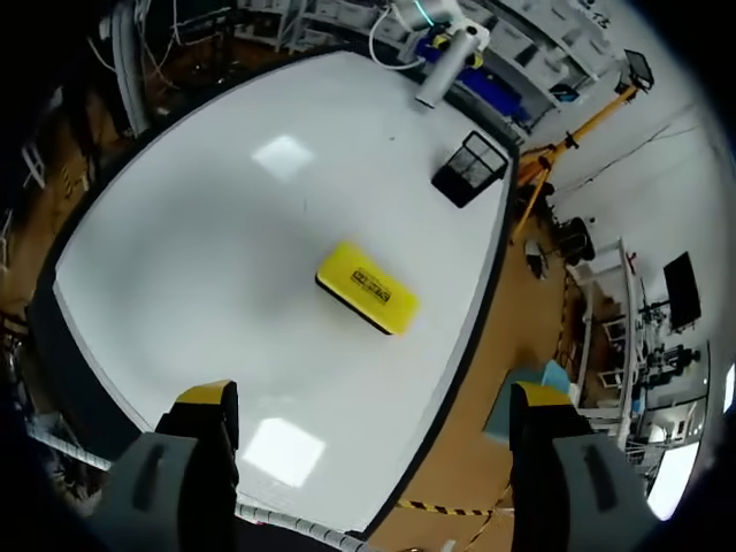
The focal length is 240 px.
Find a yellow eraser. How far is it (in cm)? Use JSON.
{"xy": [349, 275], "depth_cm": 24.7}
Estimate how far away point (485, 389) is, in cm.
120.6
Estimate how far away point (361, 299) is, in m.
0.24
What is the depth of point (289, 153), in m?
0.30
